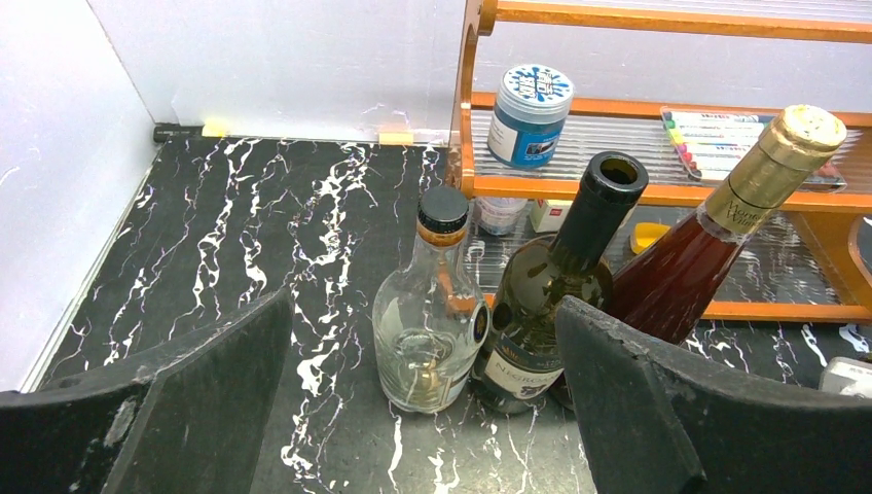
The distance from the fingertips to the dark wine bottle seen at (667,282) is 204 millimetres.
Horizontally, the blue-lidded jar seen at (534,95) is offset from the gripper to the right.
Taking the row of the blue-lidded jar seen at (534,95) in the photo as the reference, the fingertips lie below it.
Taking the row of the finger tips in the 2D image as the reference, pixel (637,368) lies below it.
